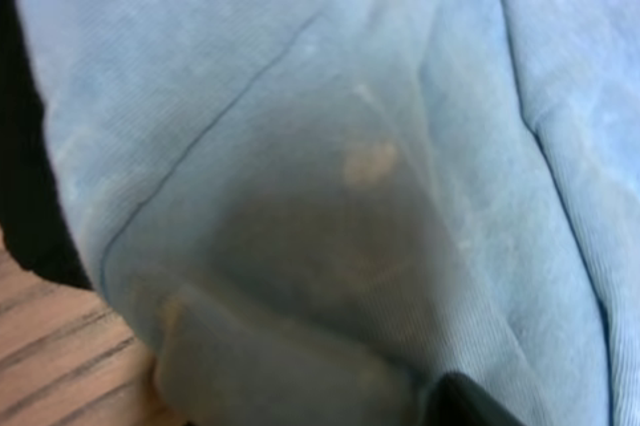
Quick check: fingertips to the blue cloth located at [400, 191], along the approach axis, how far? Around 1.4 cm to go.
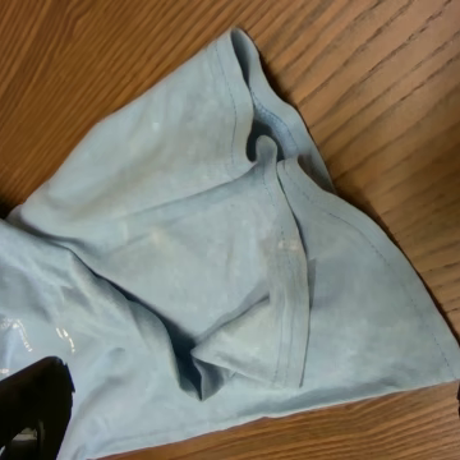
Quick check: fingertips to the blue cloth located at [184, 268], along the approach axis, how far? Around 14.2 cm to go.
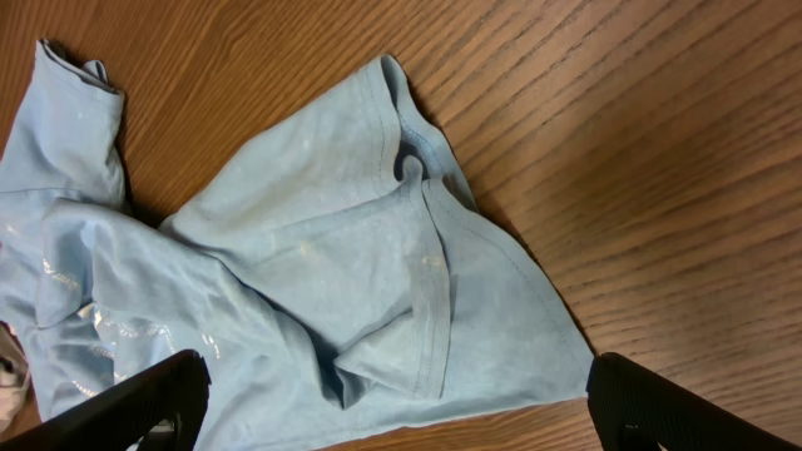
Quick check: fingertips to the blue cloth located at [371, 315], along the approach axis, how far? Around 12.9 cm to go.
